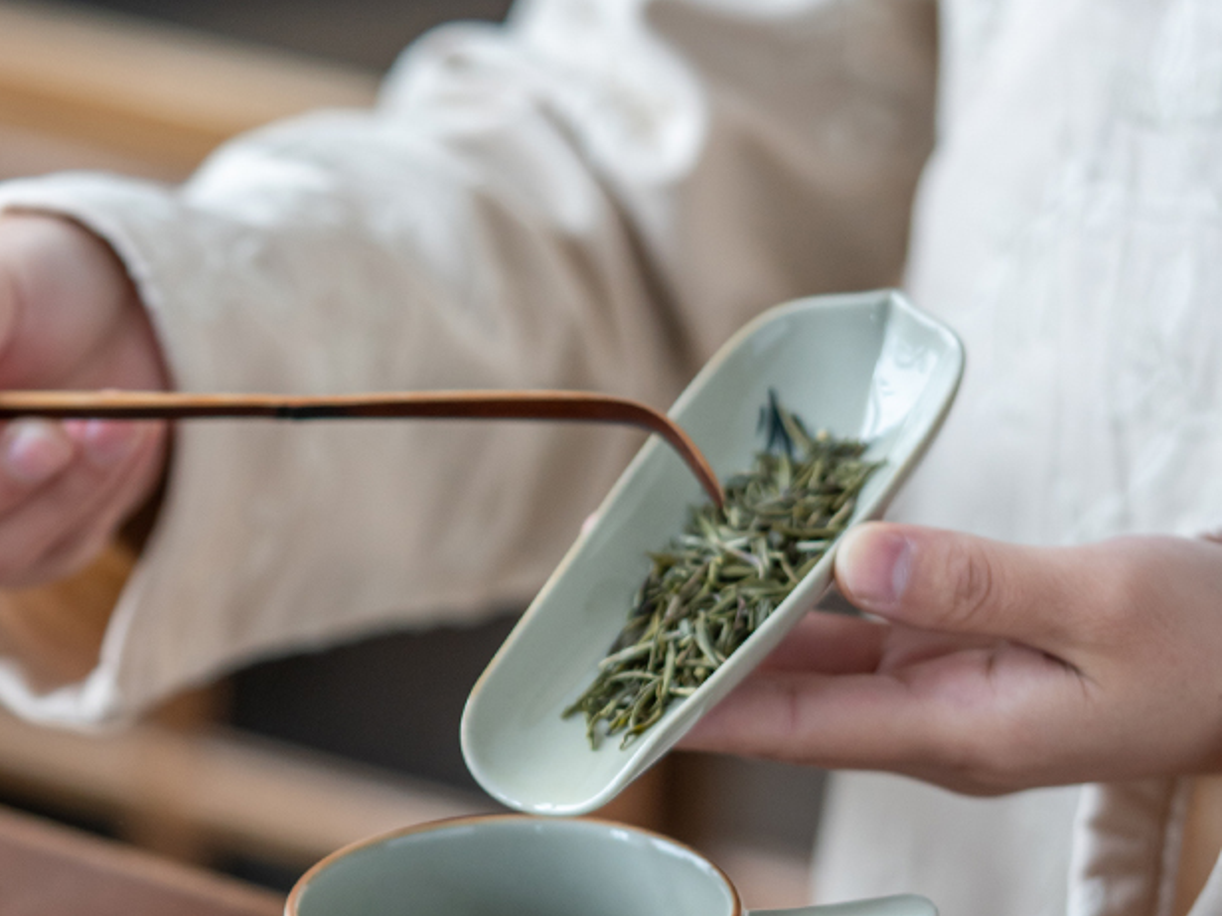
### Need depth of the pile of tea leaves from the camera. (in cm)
65.0 centimetres.

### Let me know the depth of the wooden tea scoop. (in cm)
64.3 centimetres.

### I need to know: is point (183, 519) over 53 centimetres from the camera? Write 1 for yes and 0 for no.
1

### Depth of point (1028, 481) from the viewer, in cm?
75.8 centimetres.

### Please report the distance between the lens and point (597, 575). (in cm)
67.9 centimetres.

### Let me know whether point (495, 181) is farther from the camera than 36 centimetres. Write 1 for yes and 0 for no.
1

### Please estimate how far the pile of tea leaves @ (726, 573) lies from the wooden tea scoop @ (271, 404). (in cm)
9.5 centimetres.

